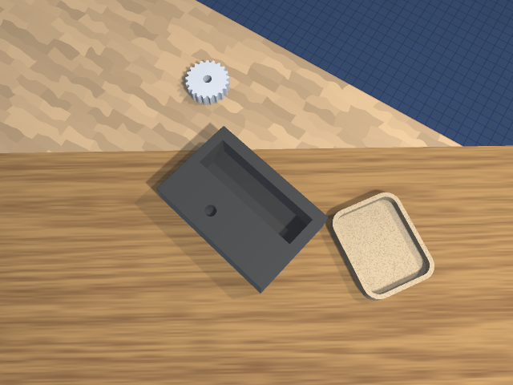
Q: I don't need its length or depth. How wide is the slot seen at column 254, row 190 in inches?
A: 1.1
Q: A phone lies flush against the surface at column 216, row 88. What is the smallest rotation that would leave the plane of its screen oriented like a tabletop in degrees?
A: 1
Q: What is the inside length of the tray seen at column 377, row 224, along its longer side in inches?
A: 2.8
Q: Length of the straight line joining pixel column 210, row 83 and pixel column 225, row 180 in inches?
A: 3.7
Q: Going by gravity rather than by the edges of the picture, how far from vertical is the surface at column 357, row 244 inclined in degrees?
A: 90
